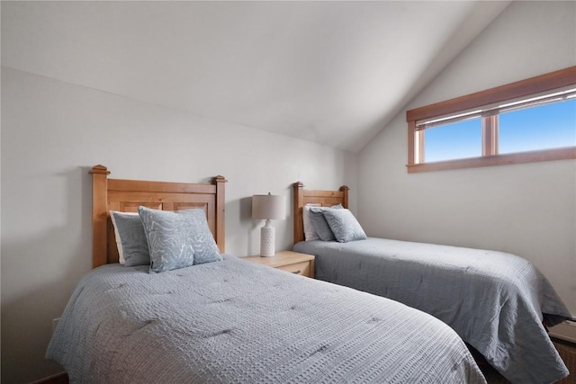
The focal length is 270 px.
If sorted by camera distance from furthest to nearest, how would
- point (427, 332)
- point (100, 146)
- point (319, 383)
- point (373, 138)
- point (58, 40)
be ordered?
point (373, 138) > point (100, 146) > point (58, 40) > point (427, 332) > point (319, 383)

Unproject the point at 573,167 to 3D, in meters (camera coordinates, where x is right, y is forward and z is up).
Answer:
(2.43, 2.27, 0.21)

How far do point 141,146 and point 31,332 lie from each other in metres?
1.32

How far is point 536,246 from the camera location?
7.97 ft

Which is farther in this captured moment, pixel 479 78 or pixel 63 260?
pixel 479 78

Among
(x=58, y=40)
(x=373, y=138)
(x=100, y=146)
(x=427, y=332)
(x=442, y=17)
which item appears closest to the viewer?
(x=427, y=332)

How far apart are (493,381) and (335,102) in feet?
8.37

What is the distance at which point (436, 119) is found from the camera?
314cm

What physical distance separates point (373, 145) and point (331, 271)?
2.02 meters

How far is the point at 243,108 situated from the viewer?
244 centimetres

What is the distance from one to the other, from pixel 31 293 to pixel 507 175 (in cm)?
387

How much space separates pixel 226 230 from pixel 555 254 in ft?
9.63

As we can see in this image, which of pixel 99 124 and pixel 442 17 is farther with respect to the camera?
pixel 442 17

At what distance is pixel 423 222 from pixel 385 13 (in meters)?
2.24

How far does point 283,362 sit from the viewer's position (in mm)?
686

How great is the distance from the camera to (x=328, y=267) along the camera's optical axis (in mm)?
2518

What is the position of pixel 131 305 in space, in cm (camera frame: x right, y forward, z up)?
(-62, 106, -45)

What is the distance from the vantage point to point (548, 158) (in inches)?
93.4

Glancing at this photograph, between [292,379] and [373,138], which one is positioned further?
[373,138]

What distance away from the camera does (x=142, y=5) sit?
4.91 ft

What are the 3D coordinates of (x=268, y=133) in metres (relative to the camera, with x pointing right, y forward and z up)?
(-0.21, 2.88, 0.63)

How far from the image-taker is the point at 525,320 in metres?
1.54

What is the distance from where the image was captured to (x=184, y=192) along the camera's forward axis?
2.20 meters
